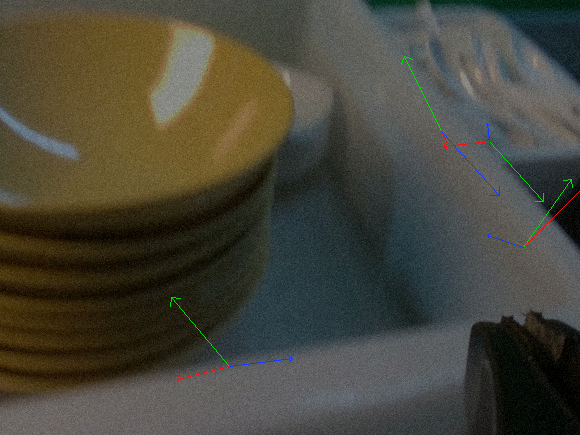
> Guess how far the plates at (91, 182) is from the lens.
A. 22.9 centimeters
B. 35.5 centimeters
B.
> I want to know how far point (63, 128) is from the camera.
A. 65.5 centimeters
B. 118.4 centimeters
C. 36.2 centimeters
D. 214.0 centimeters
C.
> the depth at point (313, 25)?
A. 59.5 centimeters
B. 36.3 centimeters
A.
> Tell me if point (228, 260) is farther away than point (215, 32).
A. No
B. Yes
A.
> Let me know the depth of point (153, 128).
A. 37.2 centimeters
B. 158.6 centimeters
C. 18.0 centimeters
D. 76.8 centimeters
A.
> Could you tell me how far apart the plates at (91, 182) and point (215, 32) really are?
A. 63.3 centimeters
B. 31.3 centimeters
B.
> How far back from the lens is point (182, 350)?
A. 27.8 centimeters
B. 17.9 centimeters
A.
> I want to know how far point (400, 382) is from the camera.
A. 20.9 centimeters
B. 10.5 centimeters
A.
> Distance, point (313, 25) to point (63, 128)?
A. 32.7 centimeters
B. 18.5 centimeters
A.
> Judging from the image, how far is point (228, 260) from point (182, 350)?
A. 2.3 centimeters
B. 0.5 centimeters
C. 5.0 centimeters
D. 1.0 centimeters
C.
